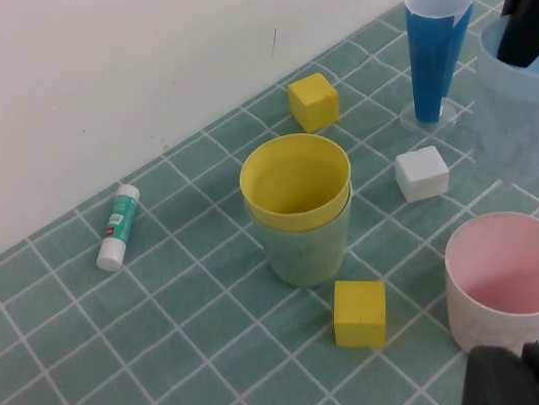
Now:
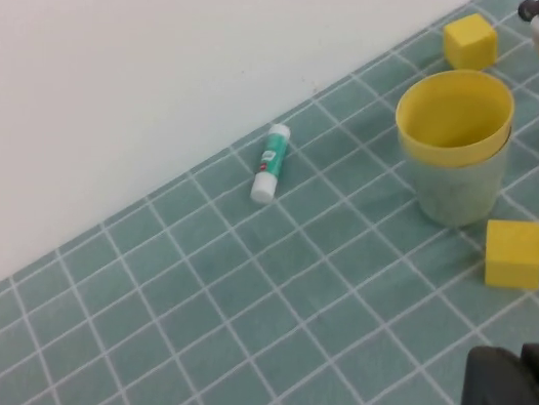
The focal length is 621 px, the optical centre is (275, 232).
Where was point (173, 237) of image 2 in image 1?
[9, 314]
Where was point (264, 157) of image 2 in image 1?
[112, 221]
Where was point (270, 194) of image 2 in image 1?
[117, 261]
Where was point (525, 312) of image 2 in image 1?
[375, 372]
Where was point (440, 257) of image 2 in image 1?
[293, 320]
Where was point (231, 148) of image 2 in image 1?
[75, 210]
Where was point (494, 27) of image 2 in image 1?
[335, 85]
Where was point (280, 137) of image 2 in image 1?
[128, 199]
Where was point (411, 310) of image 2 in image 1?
[266, 378]
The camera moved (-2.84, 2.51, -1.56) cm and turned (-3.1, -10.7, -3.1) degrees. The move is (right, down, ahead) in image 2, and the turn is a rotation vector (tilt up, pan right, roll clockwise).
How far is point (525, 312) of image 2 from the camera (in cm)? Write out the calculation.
Match in image 1: (375, 372)
Lens distortion: small
Without the rotation = (375, 372) rotated by (3.1, 10.7, 3.1) degrees = (490, 351)
Disparity in y = 351 - 312 = 39 px
Pixels from centre = 351 - 232 = 119 px
Depth = (focal length × move down - pixels from centre × move ahead) / disparity = (621 × 2.51 - 119 × (-1.56)) / 39 = (1558.71 - (-185.64)) / 39 = 1744.35 / 39 = 44.7 cm
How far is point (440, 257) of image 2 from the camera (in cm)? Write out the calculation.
Match in image 1: (293, 320)
Lens distortion: small
Without the rotation = (293, 320) rotated by (3.1, 10.7, 3.1) degrees = (407, 291)
Disparity in y = 291 - 257 = 34 px
Pixels from centre = 291 - 232 = 59 px
Depth = (focal length × move down - pixels from centre × move ahead) / disparity = (621 × 2.51 - 59 × (-1.56)) / 34 = (1558.71 - (-92.04)) / 34 = 1650.75 / 34 = 48.6 cm
